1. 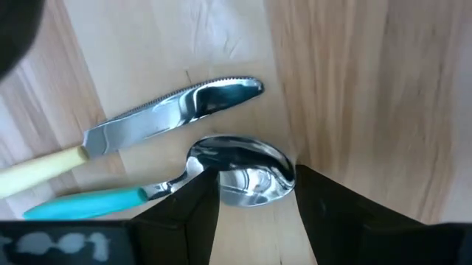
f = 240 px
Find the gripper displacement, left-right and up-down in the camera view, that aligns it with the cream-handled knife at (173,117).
left: 4.1 cm, up: 2.4 cm

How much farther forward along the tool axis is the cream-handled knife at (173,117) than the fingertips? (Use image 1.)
1.6 cm

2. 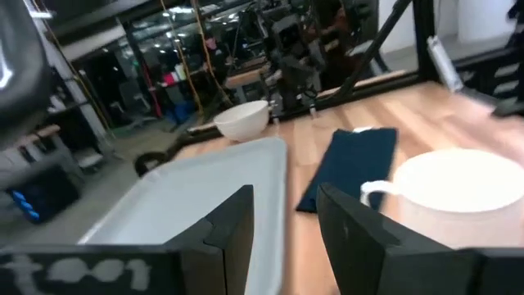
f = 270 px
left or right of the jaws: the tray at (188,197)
left

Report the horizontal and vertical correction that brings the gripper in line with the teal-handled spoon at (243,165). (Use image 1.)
left: 0.7 cm, up: 0.4 cm

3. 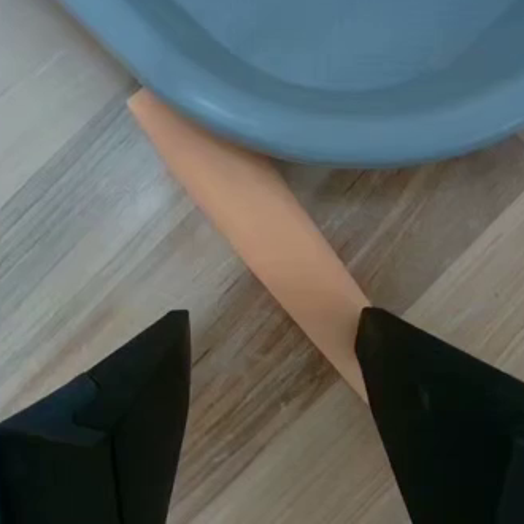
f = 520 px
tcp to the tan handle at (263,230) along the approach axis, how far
2.0 cm

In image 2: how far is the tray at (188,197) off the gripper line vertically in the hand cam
down: 20.6 cm

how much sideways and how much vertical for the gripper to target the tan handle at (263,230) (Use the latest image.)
left: 0.3 cm, up: 1.6 cm

